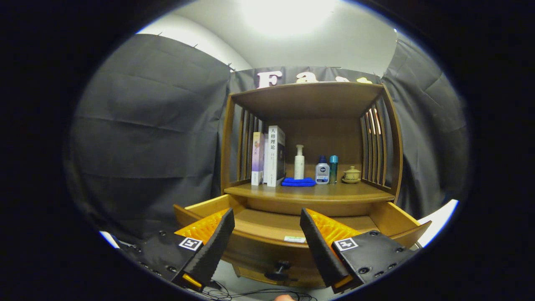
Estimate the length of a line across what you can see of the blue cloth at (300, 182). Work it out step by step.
Actual size ≈ 13.1 cm
Endpoints: (282, 182), (314, 182)
Size in the image = 314 - 282 = 32 px
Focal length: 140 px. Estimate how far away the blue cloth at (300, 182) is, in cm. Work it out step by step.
Depth = focal length * actual size / size in the image = 140 * 13.1 / 32 = 57.3 cm
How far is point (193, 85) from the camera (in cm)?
94.1
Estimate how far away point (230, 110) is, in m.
0.464
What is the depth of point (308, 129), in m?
0.704
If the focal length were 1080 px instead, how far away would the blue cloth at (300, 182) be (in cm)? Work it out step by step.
Depth = focal length * actual size / size in the image = 1080 * 13.1 / 32 = 442.1 cm
